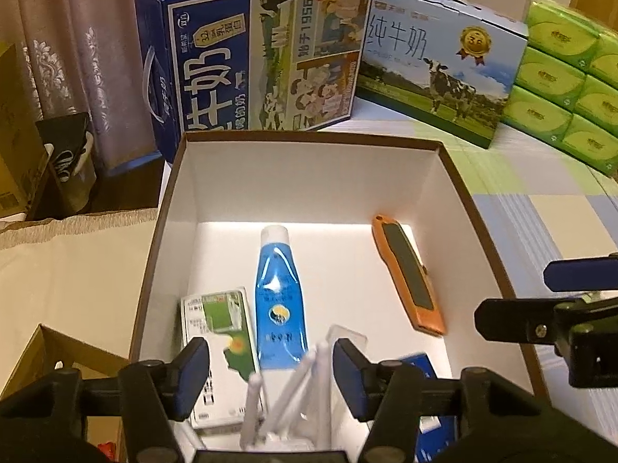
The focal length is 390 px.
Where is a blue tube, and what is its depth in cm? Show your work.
Position in the image: (280, 309)
Opposite edges: (255, 298), (301, 295)
Size in the image = sqrt((301 - 255)^2 + (298 - 295)^2) = 46 px
Physical size ≈ 4.2 cm
Depth = focal length * physical size / size in the image = 390 * 4.2 / 46 = 35.6 cm
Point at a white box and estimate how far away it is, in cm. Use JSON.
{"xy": [323, 184], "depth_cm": 37.9}
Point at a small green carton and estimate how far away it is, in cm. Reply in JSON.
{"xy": [552, 78], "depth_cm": 48.3}
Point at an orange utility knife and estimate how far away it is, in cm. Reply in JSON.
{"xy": [395, 251], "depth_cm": 37.7}
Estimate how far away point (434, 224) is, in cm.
35.9
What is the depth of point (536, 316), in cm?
12.7
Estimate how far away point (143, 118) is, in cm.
149.3
